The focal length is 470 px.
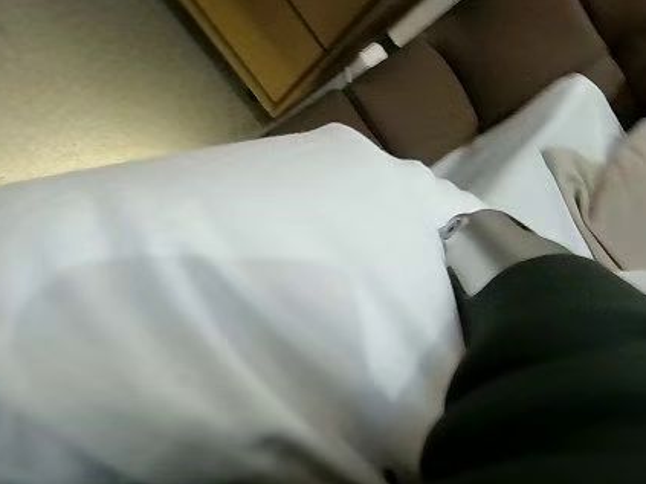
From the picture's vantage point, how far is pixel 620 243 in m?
0.46

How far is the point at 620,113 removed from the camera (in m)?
0.64

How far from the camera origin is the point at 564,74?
2.126 ft

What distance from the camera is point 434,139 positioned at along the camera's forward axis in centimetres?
62.2

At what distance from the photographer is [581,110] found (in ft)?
1.81

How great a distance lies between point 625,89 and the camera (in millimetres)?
636

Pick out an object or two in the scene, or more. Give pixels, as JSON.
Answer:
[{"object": "duvet", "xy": [144, 335]}]

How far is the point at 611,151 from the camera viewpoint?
1.783 ft
